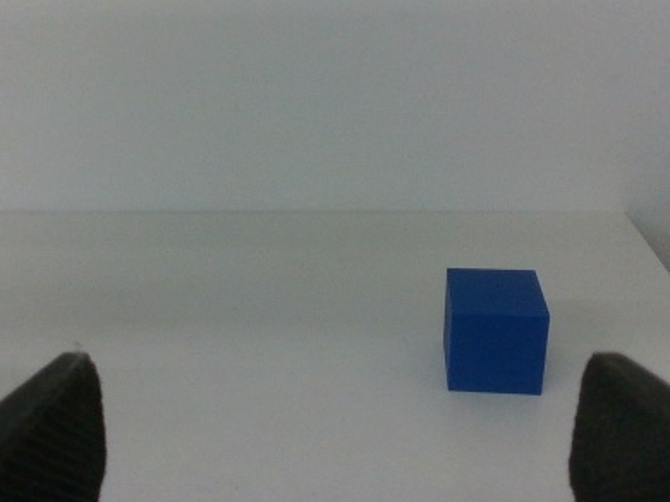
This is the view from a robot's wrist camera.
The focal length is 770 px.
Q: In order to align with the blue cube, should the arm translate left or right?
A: right
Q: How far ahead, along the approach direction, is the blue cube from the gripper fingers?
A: roughly 266 millimetres
